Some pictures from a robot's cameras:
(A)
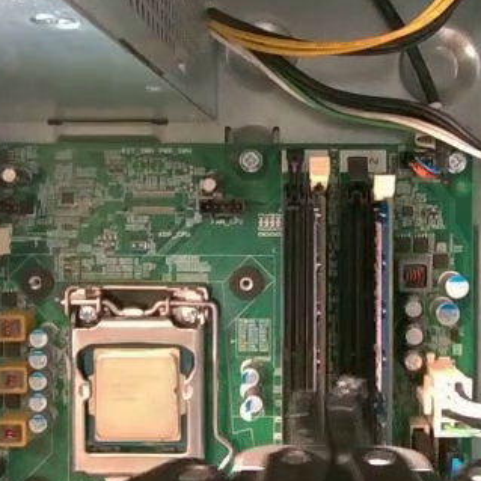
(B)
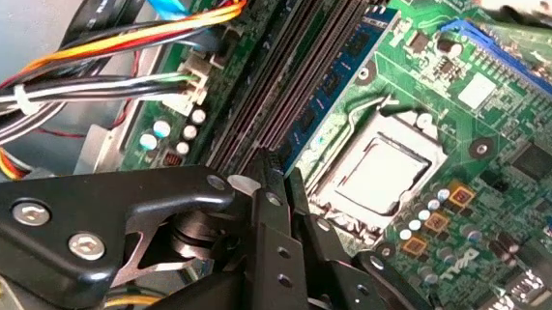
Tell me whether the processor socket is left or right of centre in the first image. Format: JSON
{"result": "left"}

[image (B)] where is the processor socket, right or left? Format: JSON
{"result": "right"}

